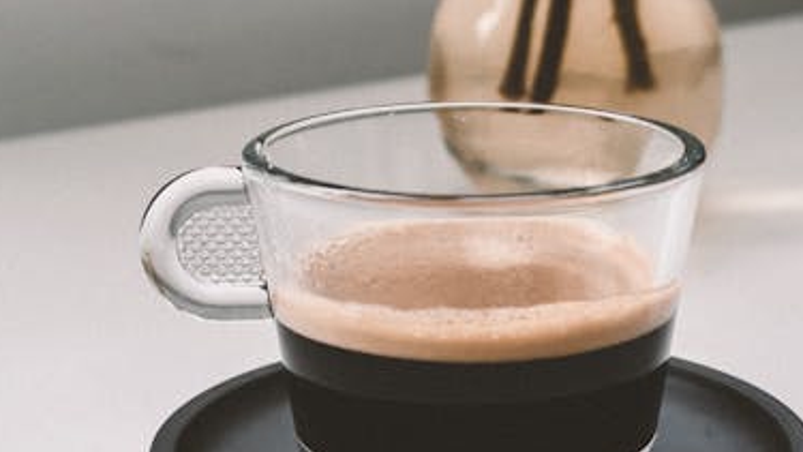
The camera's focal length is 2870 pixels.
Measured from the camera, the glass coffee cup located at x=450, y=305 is 19.6 in away.
